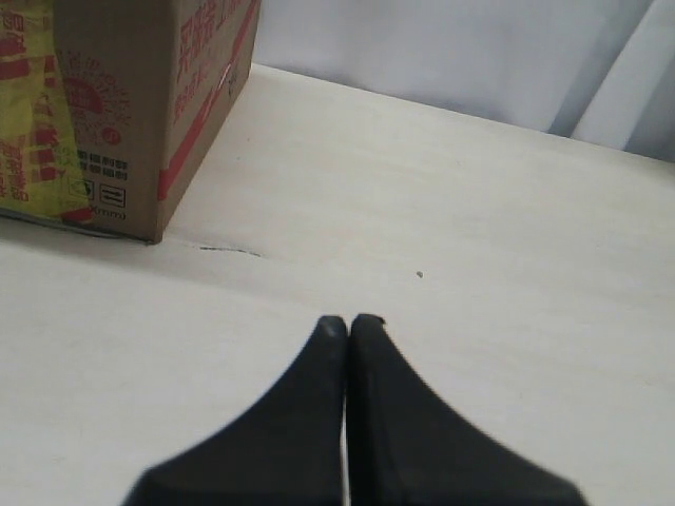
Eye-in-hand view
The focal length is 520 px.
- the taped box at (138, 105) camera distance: 30 centimetres.
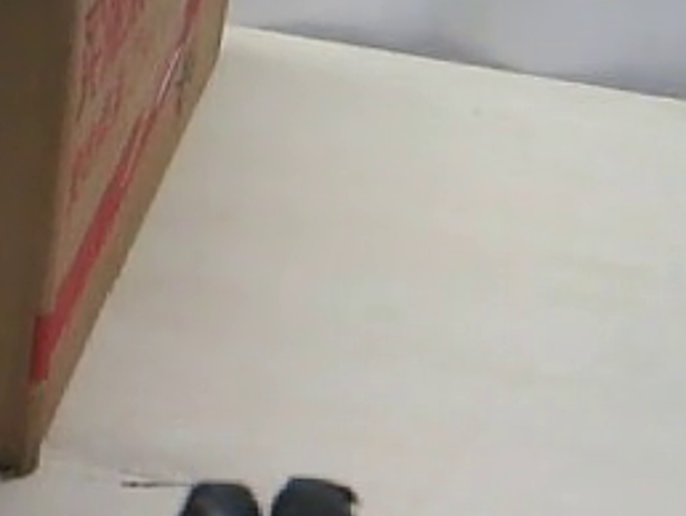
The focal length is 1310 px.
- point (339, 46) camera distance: 69 centimetres.
